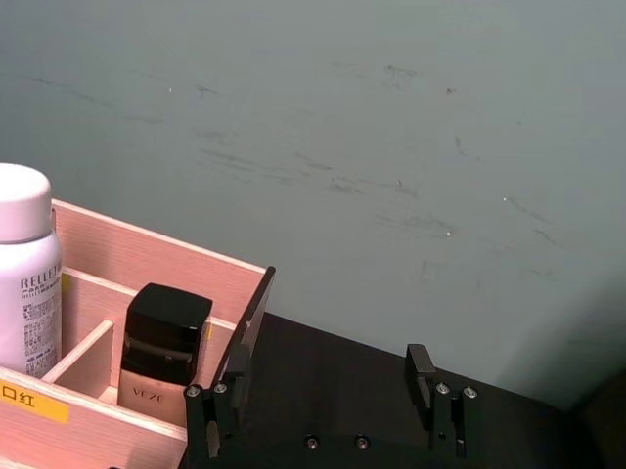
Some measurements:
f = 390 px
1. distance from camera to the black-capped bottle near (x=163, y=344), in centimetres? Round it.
19 cm
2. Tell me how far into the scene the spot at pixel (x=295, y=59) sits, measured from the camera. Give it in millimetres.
354 mm
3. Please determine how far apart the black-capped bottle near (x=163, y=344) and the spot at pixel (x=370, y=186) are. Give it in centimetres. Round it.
26 cm
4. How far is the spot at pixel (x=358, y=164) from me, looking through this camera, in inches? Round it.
15 in
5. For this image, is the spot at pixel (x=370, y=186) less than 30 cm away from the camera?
no
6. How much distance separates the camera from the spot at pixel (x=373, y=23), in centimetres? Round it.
33 cm
